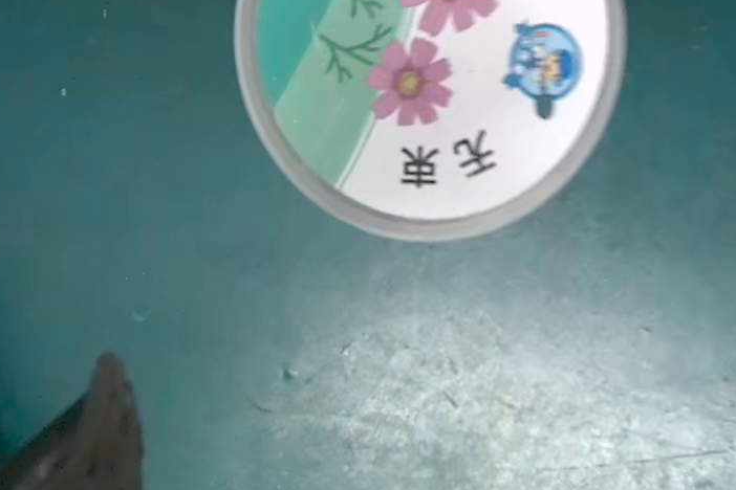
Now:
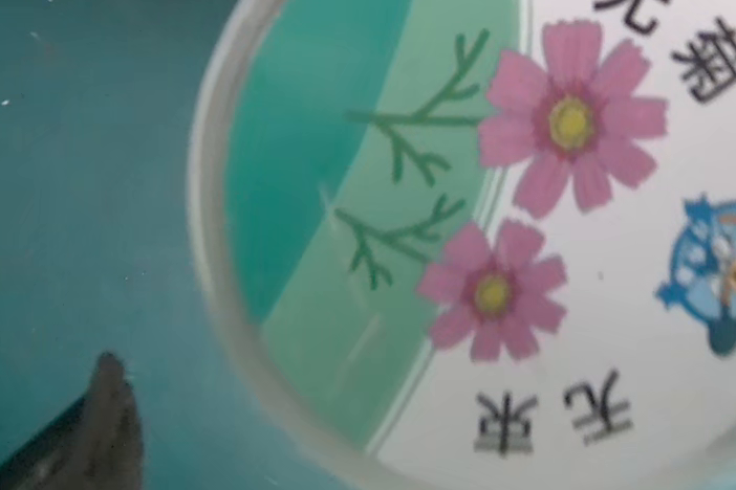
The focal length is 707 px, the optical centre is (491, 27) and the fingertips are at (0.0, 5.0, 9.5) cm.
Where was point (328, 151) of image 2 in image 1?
[315, 1]
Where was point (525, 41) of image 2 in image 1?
out of view
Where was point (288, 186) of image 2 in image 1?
[292, 22]
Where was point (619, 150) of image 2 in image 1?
out of view
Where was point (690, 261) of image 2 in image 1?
[521, 60]
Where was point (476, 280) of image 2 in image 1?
[399, 75]
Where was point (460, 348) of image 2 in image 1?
[391, 117]
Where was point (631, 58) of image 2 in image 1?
out of view
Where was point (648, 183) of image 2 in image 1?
[493, 14]
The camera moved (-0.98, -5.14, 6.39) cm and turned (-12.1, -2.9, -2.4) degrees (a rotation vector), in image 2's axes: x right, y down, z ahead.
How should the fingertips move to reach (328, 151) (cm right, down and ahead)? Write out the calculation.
In image 1: (315, 1)
Lens distortion: small
Without the rotation = (315, 1) rotated by (12.1, 2.9, 2.4) degrees = (352, -158)
Parallax in y = -158 - 151 = -309 px
Pixels from centre = -158 - 27 = -185 px
Depth = (focal length * move down - pixels from centre * move ahead) / parallax = (707 * (-5.14) - (-185) * 6.39) / (-309) = (-3633.98 - (-1182.15)) / (-309) = -2451.83 / (-309) = 7.9 cm
Right of the camera = (x - centre x) * depth / focal length = (328 - 491) * 7.9 / 707 = -1.8 cm
Down from the camera = (y - centre y) * depth / focal length = (151 - 27) * 7.9 / 707 = 1.4 cm
Offset = (right, down, depth) - fingertips = (-1.8, 1.4, 7.9) - (0.0, 5.0, 9.5) = (-1.8, -3.6, -1.6) cm
If I closed now, would that point be between the fingertips? no
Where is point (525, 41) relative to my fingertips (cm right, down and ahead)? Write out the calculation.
In image 1: out of view, so can't triangulate
Estimated depth ≈ 8.0 cm
Right of the camera = (x - centre x) * depth / focal length = (525 - 491) * 8.0 / 707 = 0.4 cm
Down from the camera = (y - centre y) * depth / focal length = (41 - 27) * 8.0 / 707 = 0.2 cm
Offset = (right, down, depth) - fingertips = (0.4, 0.2, 8.0) - (0.0, 5.0, 9.5) = (0.4, -4.8, -1.5) cm
If I closed now, would that point be between the fingertips? no
